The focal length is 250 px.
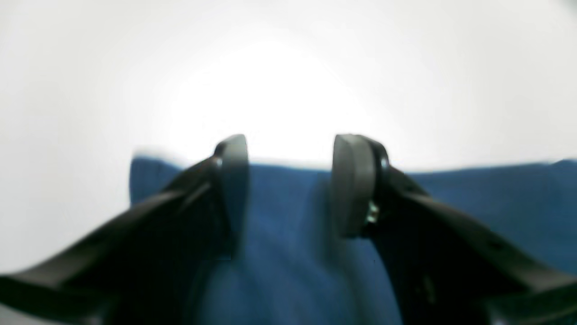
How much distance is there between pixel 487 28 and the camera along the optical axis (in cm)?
22.3

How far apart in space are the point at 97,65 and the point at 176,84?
48mm

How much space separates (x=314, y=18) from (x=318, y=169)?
0.12m

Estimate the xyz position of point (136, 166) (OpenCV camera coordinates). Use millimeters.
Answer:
(-87, 1, 135)

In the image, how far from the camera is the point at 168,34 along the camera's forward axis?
16.4 centimetres

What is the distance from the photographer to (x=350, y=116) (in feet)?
0.55

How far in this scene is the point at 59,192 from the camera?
12.5 cm

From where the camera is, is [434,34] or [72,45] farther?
[434,34]

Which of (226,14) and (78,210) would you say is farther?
(226,14)

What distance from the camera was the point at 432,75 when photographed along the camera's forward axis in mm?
192

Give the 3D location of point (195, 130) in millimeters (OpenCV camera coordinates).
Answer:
(-59, -21, 147)

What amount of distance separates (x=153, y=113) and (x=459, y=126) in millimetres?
209

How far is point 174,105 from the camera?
150 millimetres

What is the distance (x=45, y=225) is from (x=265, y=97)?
0.445ft

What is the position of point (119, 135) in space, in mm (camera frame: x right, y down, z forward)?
(-99, -17, 139)

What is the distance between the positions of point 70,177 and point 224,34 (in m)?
0.13

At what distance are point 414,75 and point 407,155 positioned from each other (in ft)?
0.23

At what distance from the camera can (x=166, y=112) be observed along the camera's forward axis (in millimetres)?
148

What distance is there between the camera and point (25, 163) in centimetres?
12.7

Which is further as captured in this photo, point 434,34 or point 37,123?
point 434,34

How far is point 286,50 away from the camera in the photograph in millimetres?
175
